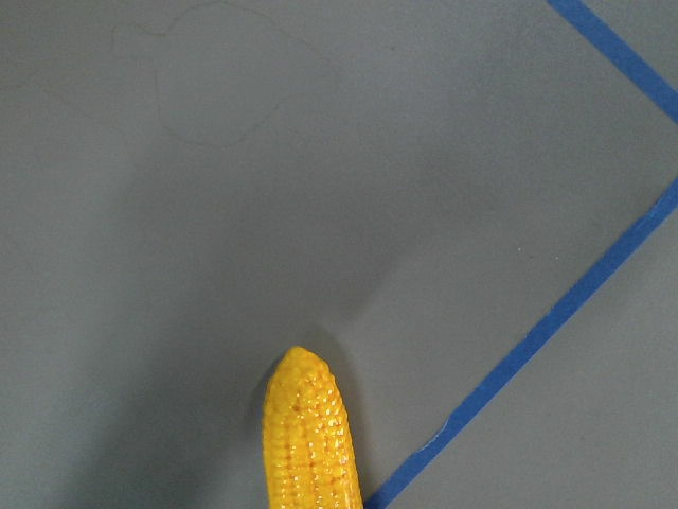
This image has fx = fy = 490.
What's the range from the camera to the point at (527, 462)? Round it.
~0.25 meters
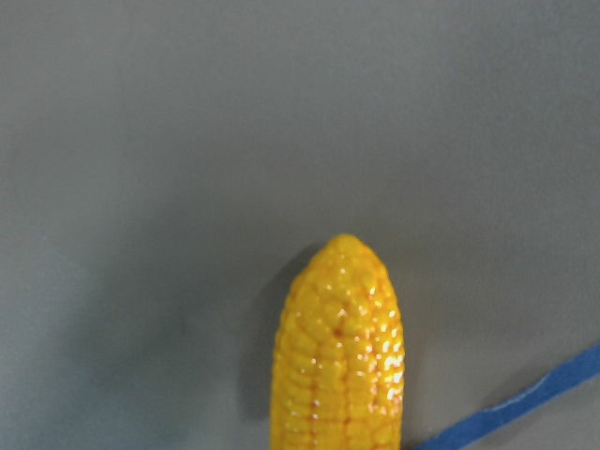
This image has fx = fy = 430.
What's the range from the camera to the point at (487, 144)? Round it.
~0.13 meters
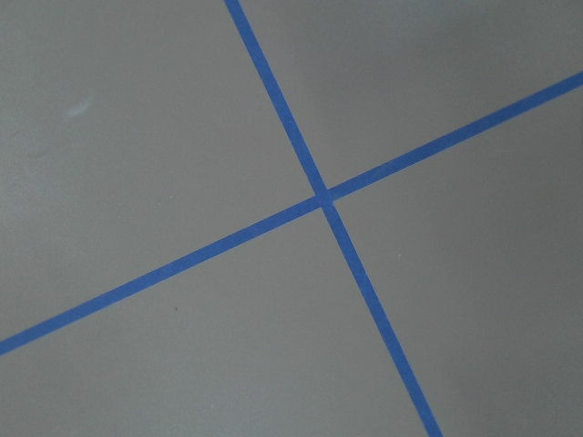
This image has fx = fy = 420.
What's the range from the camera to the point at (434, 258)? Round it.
~0.33 meters
